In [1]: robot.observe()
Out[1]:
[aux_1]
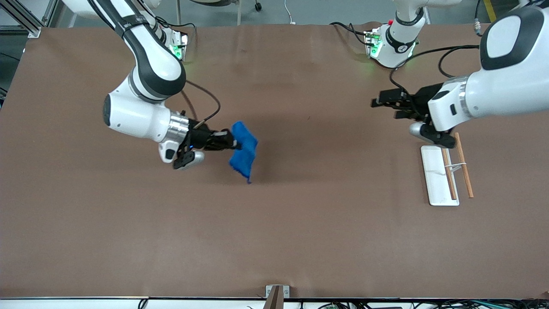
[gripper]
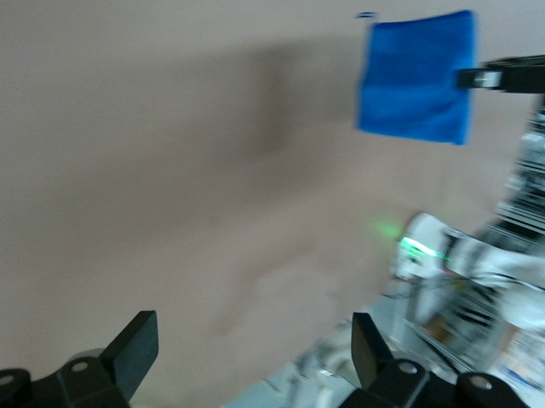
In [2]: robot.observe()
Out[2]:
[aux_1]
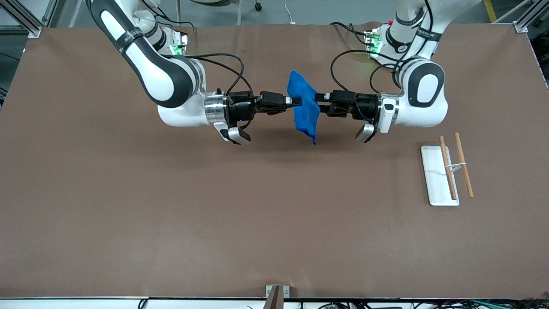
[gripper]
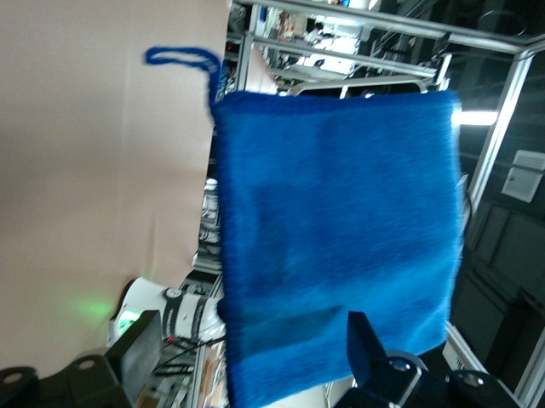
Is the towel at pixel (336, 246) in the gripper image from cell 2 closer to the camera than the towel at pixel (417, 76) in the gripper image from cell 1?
Yes
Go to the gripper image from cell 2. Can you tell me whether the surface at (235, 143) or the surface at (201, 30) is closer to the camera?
The surface at (235, 143)
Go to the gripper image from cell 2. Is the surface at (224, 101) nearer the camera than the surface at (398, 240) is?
Yes
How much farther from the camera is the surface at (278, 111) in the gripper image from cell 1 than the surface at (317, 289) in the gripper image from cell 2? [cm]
44.4 centimetres
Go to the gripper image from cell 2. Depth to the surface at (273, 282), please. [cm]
Around 13.7 centimetres
